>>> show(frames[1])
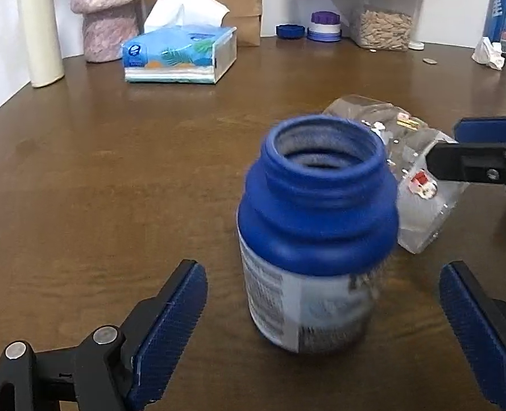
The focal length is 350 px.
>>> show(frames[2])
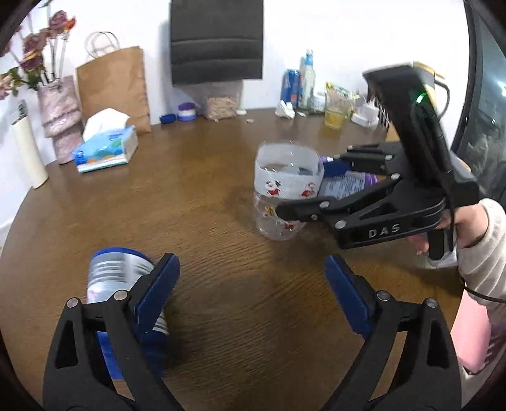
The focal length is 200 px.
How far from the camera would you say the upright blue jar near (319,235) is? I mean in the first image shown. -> 103 mm
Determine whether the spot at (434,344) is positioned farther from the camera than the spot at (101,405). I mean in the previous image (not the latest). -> yep
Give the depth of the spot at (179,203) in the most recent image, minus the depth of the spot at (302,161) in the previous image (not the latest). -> 124 mm
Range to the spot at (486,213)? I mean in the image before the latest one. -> 214 mm
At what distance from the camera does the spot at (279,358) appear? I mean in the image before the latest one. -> 155 mm
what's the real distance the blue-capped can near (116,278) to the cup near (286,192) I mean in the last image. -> 148 mm
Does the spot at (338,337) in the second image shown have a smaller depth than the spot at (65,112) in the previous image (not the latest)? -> yep
